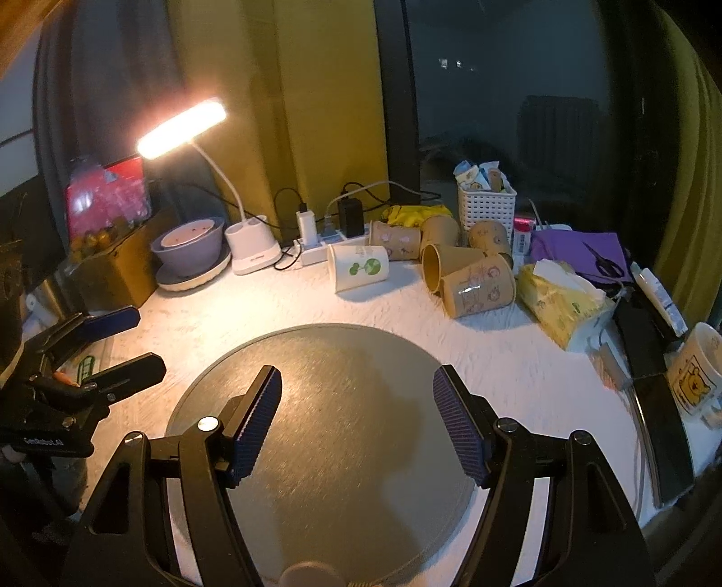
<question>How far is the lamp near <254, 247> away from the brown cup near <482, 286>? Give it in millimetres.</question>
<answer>422 millimetres</answer>
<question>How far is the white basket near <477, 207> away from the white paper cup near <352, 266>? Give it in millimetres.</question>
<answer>242 millimetres</answer>
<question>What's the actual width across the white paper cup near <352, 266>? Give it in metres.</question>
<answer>0.057 metres</answer>
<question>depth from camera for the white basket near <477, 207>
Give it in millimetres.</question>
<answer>425 millimetres</answer>
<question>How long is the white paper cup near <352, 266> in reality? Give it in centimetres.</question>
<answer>8.8 centimetres</answer>
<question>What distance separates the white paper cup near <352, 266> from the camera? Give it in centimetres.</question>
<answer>38.6 centimetres</answer>
